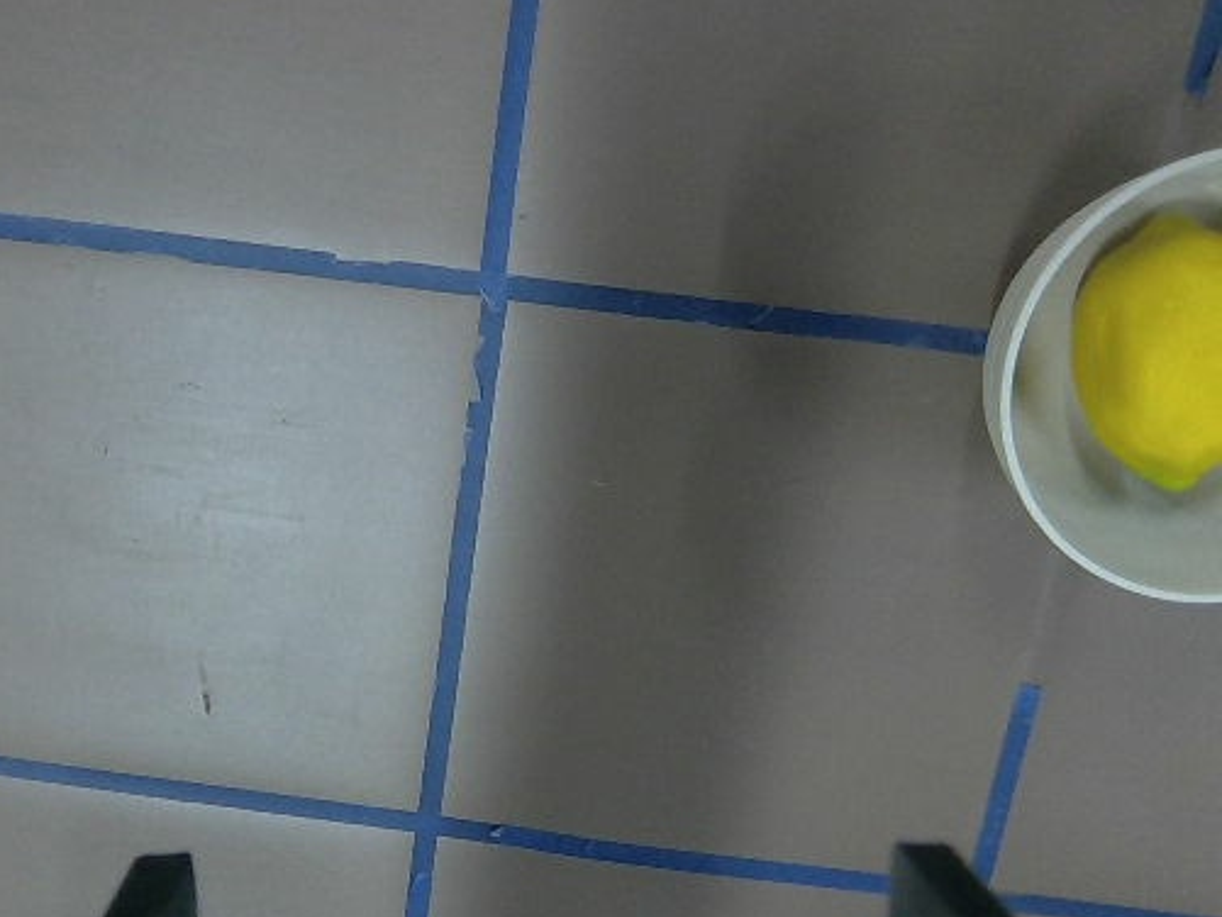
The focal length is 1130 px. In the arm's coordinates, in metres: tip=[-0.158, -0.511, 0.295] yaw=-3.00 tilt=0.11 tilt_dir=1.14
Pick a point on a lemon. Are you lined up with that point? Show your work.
Lemon: at (1150, 303)
Going straight down, the gripper lands at: (527, 452)
Error right in the picture ≈ 0.208 m
Error up in the picture ≈ 0.060 m
Picture right, in the arm's axes = (cos(yaw), sin(yaw)) = (cos(-3.00), sin(-3.00)) = (-0.990, -0.141)
Picture up, in the arm's axes = (-sin(yaw), cos(yaw)) = (0.141, -0.990)
Move = error right × picture right + error up × picture up = 0.208 × (-0.990, -0.141) + 0.060 × (0.141, -0.990) = (-0.197, -0.089) m
New position = tip + move = (-0.158, -0.511) + (-0.197, -0.089) = (-0.355, -0.600) m
Length of the move = √((-0.197)² + (-0.089)²) = 0.216 m
Lined up (within 0.02 m)? 0.216 ≥ 0.02, so no
